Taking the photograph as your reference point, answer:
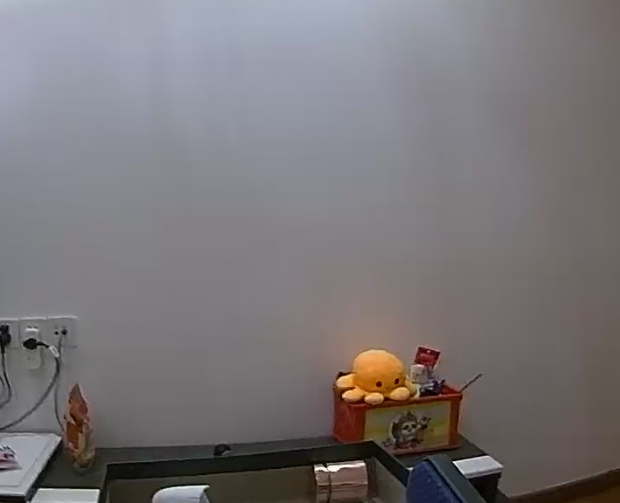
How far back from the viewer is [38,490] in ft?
3.49

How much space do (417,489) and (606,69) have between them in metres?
2.21

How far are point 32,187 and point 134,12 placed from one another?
1.959 feet

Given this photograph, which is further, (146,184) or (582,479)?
(582,479)

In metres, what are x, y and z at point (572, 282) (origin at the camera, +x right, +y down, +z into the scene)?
(0.938, 0.084, 1.746)

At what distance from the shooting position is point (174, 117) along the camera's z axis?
1.44 meters

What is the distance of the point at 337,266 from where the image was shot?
1547 millimetres

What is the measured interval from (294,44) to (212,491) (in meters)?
1.34

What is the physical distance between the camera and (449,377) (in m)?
1.63

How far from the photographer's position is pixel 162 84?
1.44m

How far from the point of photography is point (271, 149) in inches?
59.26

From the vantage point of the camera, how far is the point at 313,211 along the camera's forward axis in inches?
60.29

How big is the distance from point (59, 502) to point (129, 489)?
2.476ft

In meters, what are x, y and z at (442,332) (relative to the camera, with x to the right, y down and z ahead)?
(0.417, 0.238, 1.625)

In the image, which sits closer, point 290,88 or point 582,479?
point 290,88

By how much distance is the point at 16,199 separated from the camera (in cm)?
133.8
